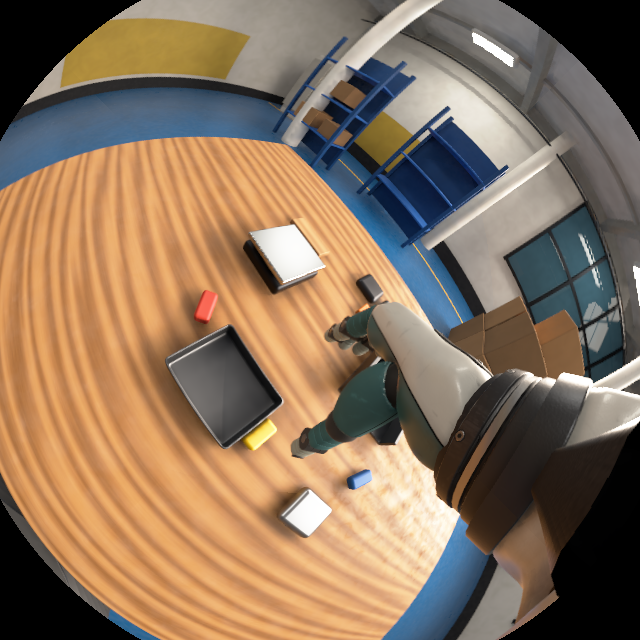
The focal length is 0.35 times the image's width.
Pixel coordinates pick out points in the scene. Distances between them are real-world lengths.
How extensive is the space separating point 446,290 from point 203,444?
4.285m

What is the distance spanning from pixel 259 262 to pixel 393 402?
419 mm

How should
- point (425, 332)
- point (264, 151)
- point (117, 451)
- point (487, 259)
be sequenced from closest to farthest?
point (425, 332) < point (117, 451) < point (264, 151) < point (487, 259)

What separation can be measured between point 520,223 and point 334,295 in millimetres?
4990

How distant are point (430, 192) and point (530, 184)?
2551 mm

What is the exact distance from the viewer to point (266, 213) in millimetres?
561

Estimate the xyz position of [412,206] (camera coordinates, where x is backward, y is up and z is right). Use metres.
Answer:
(-3.054, 1.847, 1.505)

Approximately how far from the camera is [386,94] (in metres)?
1.822

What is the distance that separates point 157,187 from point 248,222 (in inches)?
10.94

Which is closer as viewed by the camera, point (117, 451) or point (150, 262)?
point (117, 451)

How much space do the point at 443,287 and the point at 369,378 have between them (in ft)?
13.778

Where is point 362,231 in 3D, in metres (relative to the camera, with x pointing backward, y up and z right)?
(-0.834, 0.358, 0.172)

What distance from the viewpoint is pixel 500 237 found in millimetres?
3278

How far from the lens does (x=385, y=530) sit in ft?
1.142

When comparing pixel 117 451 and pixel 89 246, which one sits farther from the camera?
pixel 89 246

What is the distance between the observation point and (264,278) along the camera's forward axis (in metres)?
0.452

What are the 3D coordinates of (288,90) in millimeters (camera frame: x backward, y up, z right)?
(-3659, 6293, -864)

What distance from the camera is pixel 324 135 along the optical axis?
236.7 cm

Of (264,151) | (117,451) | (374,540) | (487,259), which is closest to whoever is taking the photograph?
(117,451)

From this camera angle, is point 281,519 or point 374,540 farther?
point 374,540

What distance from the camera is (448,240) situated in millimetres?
4080

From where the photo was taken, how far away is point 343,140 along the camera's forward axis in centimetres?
244.8

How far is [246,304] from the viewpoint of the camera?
1.372 feet
